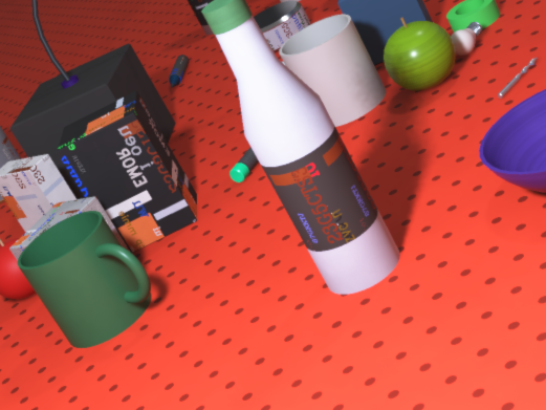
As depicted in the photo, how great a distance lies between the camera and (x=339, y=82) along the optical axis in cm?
114.6

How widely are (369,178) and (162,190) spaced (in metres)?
0.20

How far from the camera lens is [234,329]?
36.09 inches

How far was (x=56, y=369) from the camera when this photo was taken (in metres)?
1.00

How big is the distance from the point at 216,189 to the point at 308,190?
348 millimetres

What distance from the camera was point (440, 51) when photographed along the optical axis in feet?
3.62

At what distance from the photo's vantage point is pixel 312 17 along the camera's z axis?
4.998ft

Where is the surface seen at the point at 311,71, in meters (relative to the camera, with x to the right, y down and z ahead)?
(0.037, -0.127, 1.144)

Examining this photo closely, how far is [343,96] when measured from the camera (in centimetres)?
115.2

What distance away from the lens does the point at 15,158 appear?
4.833 feet

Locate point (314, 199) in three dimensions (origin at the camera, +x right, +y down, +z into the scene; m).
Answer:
(0.030, -0.004, 0.843)

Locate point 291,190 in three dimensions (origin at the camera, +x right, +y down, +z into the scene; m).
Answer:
(0.013, -0.010, 0.844)

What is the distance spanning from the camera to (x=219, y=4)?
2.648 feet

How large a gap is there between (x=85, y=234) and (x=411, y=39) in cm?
34.7

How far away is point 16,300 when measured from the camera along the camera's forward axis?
1178mm
